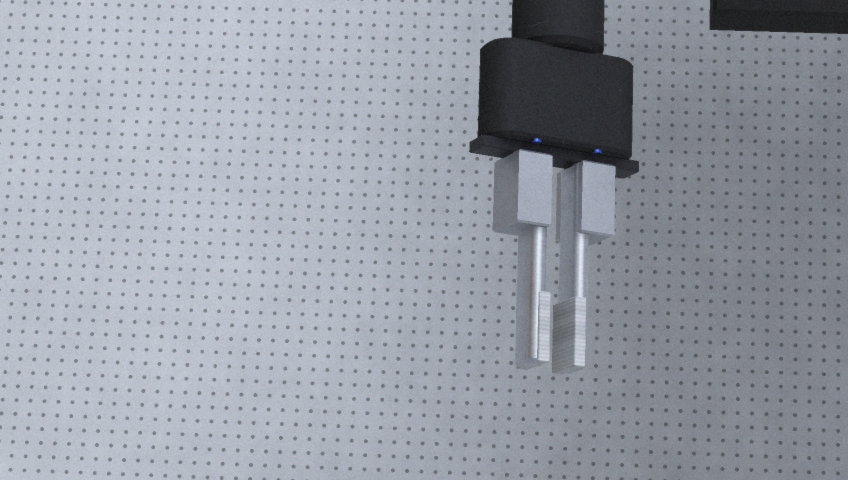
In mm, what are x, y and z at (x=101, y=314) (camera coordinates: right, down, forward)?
(-252, 58, 1926)

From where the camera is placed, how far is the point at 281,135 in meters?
1.96

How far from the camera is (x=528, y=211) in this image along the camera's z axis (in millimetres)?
1185

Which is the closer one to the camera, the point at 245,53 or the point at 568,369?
the point at 568,369

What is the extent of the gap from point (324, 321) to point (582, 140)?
2.422 ft

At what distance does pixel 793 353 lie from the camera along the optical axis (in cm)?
189.5

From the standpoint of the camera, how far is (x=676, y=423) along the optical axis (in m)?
1.89

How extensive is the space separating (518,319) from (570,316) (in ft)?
0.08

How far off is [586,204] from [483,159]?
74.7 cm

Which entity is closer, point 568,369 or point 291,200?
point 568,369

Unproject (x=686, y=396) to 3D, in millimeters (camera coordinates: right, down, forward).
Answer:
(202, 120, 1890)

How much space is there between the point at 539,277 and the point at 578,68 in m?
0.11

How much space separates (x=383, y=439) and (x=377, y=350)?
70 millimetres

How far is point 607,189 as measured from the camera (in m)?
1.21

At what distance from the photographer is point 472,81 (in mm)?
1963

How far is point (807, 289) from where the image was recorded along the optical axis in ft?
6.26

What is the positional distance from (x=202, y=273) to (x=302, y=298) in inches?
3.21

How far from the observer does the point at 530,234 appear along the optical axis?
1.19m

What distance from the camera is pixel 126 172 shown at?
76.96 inches

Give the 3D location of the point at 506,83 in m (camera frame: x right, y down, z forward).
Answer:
(0.040, -0.076, 1.194)
